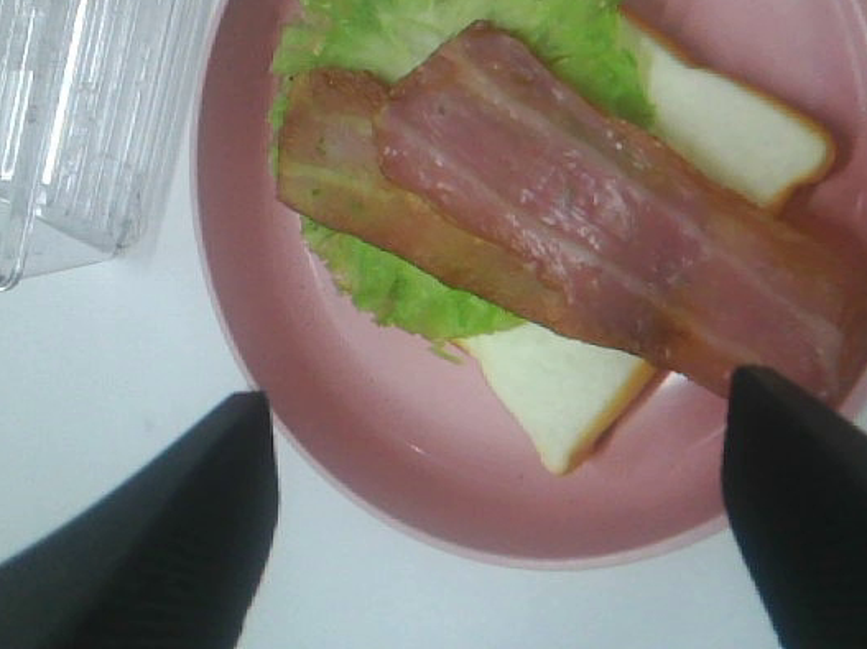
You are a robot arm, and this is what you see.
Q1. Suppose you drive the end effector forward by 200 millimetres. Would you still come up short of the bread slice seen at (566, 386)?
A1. no

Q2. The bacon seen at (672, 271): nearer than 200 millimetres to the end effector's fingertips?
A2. yes

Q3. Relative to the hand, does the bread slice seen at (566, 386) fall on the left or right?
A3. right

